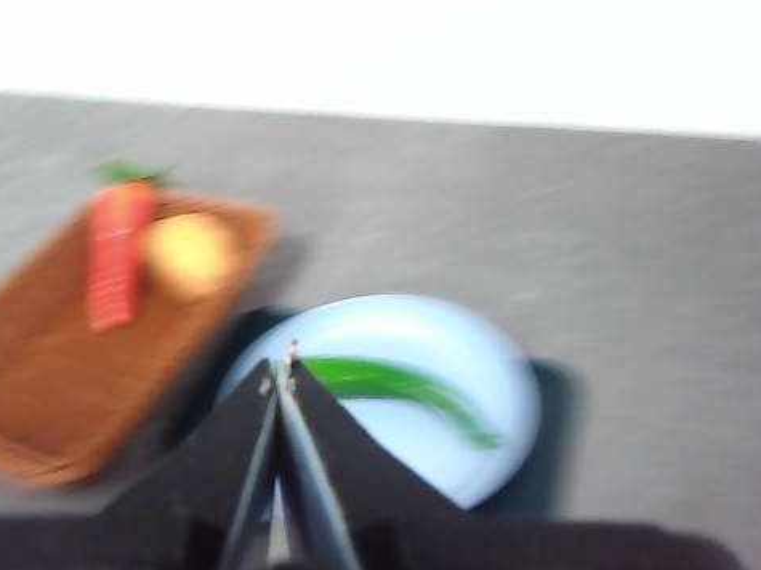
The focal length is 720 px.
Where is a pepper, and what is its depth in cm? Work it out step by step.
Position in the image: (401, 385)
Endpoints: (300, 357), (481, 421)
Apparent span = sqrt((481 - 300)**2 + (421 - 357)**2) = 192 px
Actual span ~ 13.0 cm
Distance = focal length * actual span / apparent span = 720 * 13.0 / 192 = 48.8 cm
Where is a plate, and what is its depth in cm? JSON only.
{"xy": [484, 409], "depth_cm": 48.3}
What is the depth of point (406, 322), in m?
0.552
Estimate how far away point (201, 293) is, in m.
0.595
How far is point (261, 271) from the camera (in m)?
0.648
